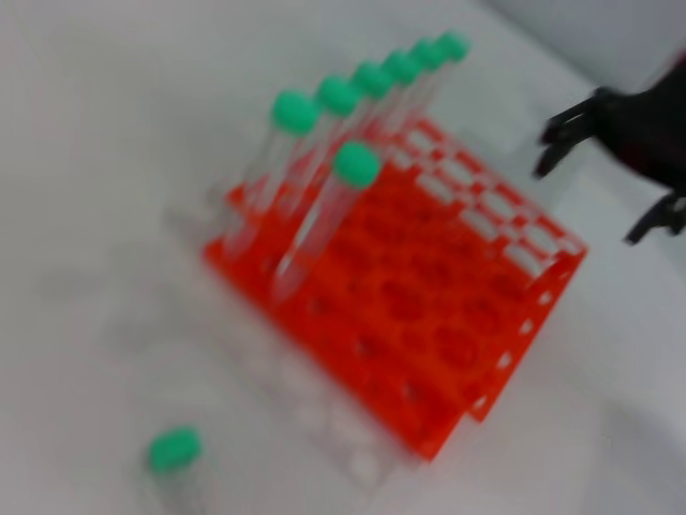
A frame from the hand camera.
distant one of the surface at x=178, y=18, the surface at x=654, y=192 ... surface at x=654, y=192
distance from the surface at x=565, y=34 to the surface at x=21, y=179 (mm) ... 717
depth offset the surface at x=385, y=164 relative to the surface at x=20, y=167 (mm) ... 90
the surface at x=20, y=167 → the surface at x=385, y=164 length (mm) ... 220
estimated depth of the surface at x=21, y=179 (mm) ... 344
depth of the surface at x=565, y=34 (mm) ... 840
the surface at x=654, y=192 / the surface at x=555, y=451 distance (mm) ... 419
